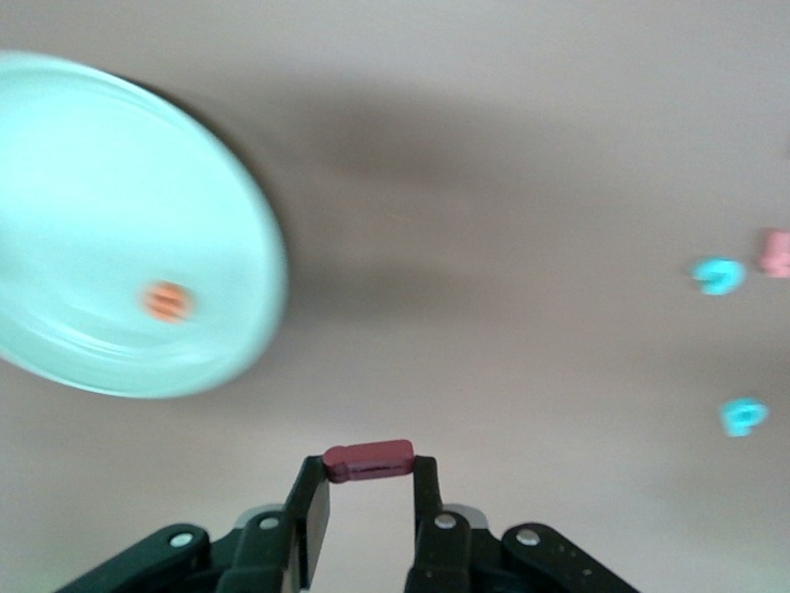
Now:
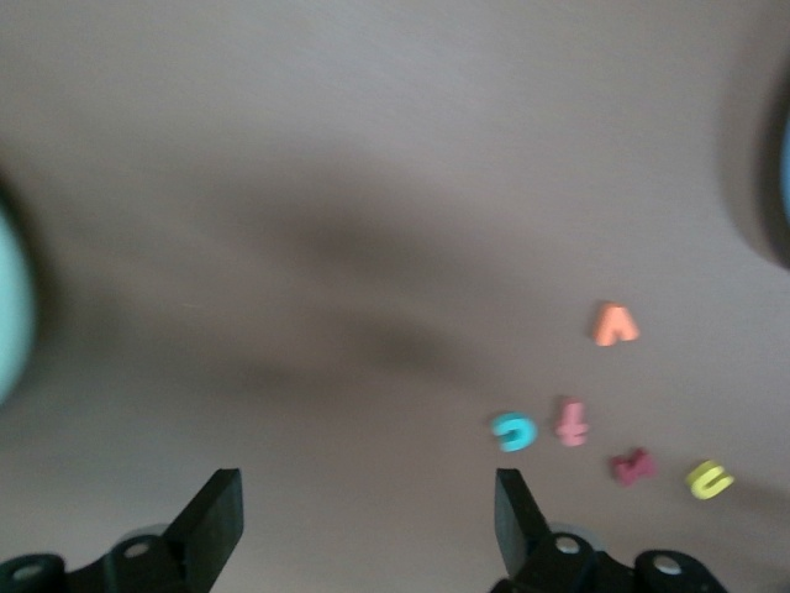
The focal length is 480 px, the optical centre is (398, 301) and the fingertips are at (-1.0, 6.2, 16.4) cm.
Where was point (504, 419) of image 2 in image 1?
[703, 263]
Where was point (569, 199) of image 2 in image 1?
out of view
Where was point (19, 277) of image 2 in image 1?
[264, 217]
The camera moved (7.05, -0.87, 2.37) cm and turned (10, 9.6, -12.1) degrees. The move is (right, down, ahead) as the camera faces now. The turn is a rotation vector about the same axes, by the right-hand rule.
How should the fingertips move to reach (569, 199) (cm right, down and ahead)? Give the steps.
Match in image 1: out of view, so can't triangulate
Estimated depth ~ 25.8 cm
Right of the camera = (x - centre x) * depth / focal length = (569 - 398) * 25.8 / 480 = 9.2 cm
Down from the camera = (y - centre y) * depth / focal length = (199 - 301) * 25.8 / 480 = -5.5 cm
Offset = (right, down, depth) - fingertips = (9.2, -5.5, 25.8) - (-1.0, 6.2, 16.4) = (10.2, -11.7, 9.4) cm
Between the fingers? no
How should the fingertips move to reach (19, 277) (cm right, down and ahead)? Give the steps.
Match in image 1: (264, 217)
Lens distortion: small
Corrected for the turn = (264, 217) rotated by (-10, -9.6, 12.1) degrees = (190, 263)
Parallax in x = 190 - 19 = 171 px
Pixels from centre = 190 - 398 = -208 px
Depth = (focal length * move right - pixels from centre * move ahead) / parallax = (480 * 7.05 - (-208) * 2.37) / 171 = (3384 - (-492.96)) / 171 = 3876.96 / 171 = 22.7 cm
Right of the camera ~ -18.2 cm
Down from the camera ~ -1.2 cm
Offset = (right, down, depth) - fingertips = (-18.2, -1.2, 22.7) - (-1.0, 6.2, 16.4) = (-17.2, -7.4, 6.3) cm
Between the fingers? no
